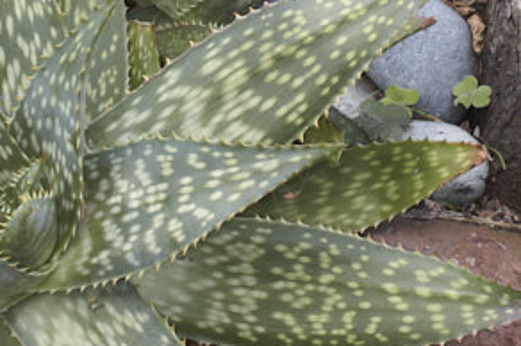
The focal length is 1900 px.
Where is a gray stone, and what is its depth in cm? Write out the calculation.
Location: (430, 61)
Edge pixels: (418, 107), (452, 8)
Apparent size = √((452 − 418)² + (107 − 8)²) = 105 px
Physical size ≈ 6.8 cm
Depth = focal length × physical size ÷ apparent size = 1900 × 6.8 ÷ 105 = 123.0 cm
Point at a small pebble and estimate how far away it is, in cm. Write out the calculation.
Location: (463, 181)
Edge pixels: (421, 118), (477, 200)
Apparent size = √((477 − 421)² + (200 − 118)²) = 99 px
Physical size ≈ 6.2 cm
Depth = focal length × physical size ÷ apparent size = 1900 × 6.2 ÷ 99 = 119.0 cm
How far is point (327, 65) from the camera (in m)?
1.049
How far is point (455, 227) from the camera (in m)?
1.139
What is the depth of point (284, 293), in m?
1.050
